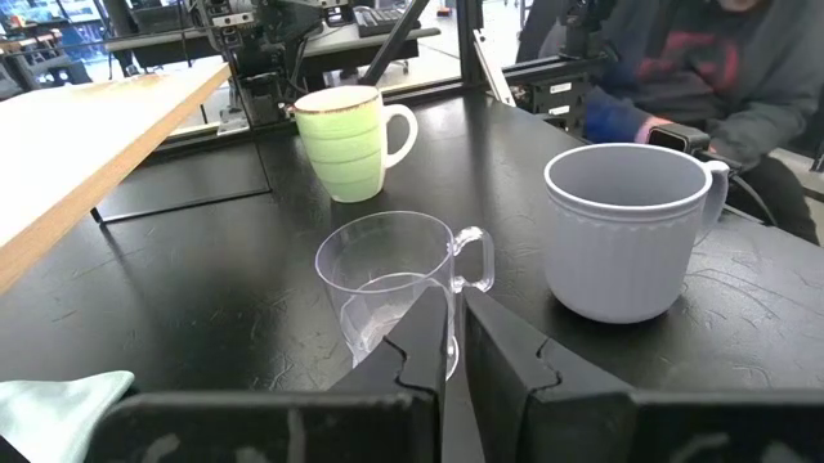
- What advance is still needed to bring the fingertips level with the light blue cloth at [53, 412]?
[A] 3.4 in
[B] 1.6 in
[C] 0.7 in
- A
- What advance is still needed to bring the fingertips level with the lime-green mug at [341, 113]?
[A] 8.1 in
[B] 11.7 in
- B
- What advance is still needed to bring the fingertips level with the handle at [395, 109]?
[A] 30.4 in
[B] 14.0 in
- B
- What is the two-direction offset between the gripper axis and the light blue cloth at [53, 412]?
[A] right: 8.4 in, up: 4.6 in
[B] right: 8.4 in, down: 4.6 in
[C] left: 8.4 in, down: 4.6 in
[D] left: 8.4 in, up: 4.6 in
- C
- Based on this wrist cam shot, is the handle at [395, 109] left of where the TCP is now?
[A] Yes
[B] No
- A
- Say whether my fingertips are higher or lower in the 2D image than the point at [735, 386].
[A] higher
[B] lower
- A
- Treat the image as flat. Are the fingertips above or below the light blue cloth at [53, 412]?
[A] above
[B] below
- A
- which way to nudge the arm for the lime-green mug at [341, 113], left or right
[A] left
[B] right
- A
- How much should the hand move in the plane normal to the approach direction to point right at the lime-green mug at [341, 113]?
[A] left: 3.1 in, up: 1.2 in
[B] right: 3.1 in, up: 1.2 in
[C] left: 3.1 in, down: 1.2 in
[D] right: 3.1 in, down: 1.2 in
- A
